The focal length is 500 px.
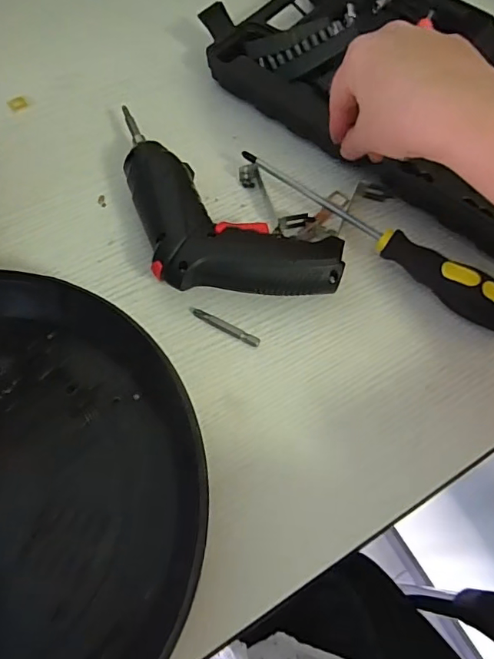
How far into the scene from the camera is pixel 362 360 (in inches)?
12.92

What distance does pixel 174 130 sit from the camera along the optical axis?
39.4cm

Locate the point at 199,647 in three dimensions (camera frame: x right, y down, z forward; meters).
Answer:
(-0.024, 0.162, 0.263)

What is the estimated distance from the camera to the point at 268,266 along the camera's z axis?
1.055ft

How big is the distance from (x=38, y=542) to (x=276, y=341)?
0.179 m

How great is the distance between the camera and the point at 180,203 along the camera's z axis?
12.56 inches

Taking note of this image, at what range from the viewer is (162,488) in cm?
28.0

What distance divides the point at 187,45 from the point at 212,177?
15.3 centimetres

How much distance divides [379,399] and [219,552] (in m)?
0.131

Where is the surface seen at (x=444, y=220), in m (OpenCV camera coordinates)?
(0.145, -0.081, 0.366)

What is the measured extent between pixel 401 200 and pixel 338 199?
1.86 inches

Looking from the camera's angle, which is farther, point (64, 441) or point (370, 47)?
point (64, 441)

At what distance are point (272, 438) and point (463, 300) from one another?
0.507 ft

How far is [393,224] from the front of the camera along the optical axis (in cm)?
37.1

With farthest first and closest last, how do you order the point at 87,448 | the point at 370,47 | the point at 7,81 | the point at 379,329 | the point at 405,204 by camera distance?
the point at 7,81 > the point at 405,204 > the point at 379,329 > the point at 87,448 > the point at 370,47

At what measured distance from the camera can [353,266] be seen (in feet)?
1.170

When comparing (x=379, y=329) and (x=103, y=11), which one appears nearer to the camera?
(x=379, y=329)

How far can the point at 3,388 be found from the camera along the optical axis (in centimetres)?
30.2

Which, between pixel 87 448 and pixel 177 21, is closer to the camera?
pixel 87 448

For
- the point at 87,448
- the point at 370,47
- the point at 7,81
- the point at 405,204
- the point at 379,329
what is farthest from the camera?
the point at 7,81

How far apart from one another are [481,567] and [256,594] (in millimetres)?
540

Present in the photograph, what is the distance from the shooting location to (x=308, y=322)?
0.339m

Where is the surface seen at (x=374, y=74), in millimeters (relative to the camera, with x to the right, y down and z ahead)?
(68, -135, 259)
